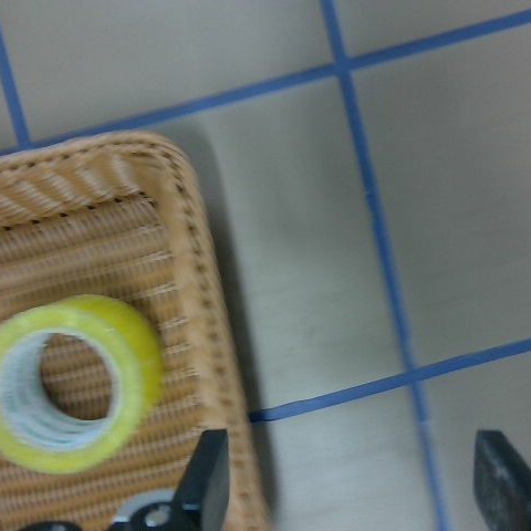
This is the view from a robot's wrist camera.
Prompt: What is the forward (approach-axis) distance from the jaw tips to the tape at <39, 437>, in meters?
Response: 0.180

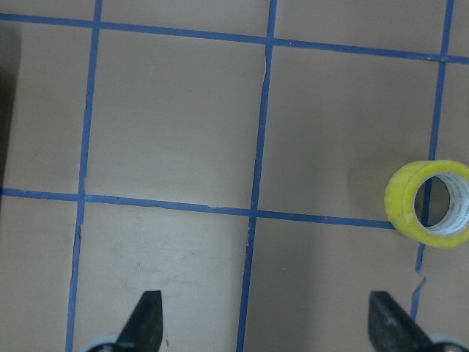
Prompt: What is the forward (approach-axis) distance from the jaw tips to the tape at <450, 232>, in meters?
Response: 0.278

